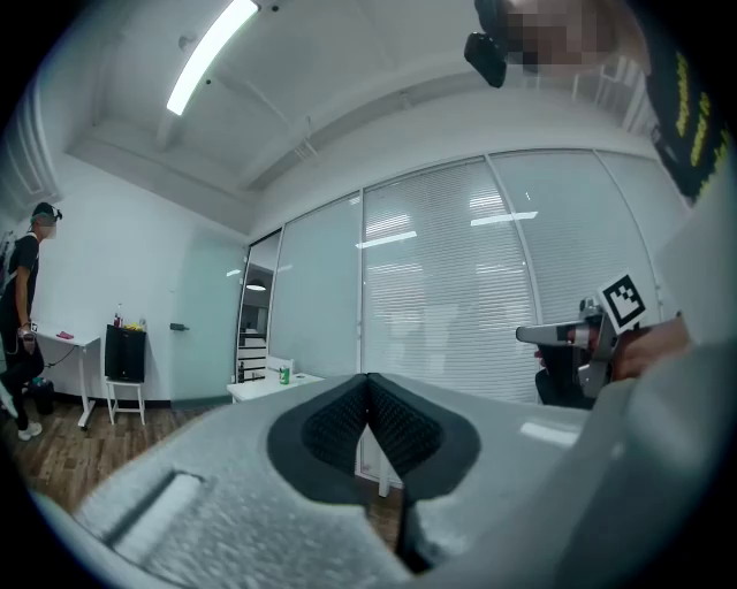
Which of the two, the spot at pixel (274, 216) or the table at pixel (268, 385), is further from the camera?
the spot at pixel (274, 216)
Say the depth of the spot at pixel (363, 272). No need to be exact.
1.3 m
Let me know the depth of the spot at pixel (395, 264). No need to be exact.
1.2 m
So which is further, the spot at pixel (395, 170) or the spot at pixel (297, 380)?
the spot at pixel (395, 170)
Check whether the distance from the camera to the spot at pixel (390, 273) is below 2 m. Reply YES or NO.
YES
What's the camera depth reading for the spot at pixel (348, 292)? No need to be exact.
1.3 m
